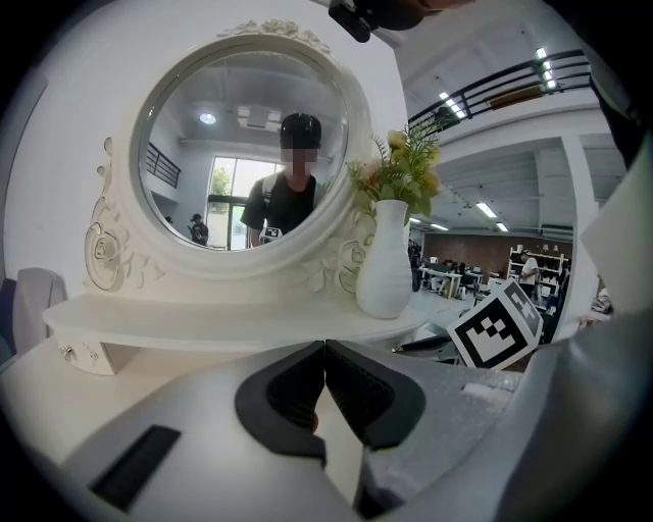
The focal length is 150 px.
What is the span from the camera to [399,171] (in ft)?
0.676

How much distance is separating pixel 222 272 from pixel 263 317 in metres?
0.098

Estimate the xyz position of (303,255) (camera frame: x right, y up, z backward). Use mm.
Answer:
(-39, 11, -266)

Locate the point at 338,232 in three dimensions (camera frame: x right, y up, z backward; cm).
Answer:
(2.4, 5.6, -29.5)

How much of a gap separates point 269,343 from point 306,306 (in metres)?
0.118

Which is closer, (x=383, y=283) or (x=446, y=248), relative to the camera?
(x=383, y=283)

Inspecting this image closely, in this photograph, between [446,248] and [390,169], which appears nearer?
[390,169]

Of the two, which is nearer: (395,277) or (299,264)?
(395,277)

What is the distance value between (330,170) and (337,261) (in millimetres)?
183

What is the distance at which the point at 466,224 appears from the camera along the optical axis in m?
3.490

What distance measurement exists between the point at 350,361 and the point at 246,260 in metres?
0.219

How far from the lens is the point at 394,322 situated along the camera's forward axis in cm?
23.3

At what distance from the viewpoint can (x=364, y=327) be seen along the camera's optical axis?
21.4 cm

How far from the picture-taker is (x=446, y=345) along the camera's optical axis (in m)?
0.156

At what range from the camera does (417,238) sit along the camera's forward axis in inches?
164.00

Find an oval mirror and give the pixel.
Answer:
[246, 152]

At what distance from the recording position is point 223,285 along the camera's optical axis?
23.6 cm

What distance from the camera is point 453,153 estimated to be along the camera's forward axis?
1531 millimetres
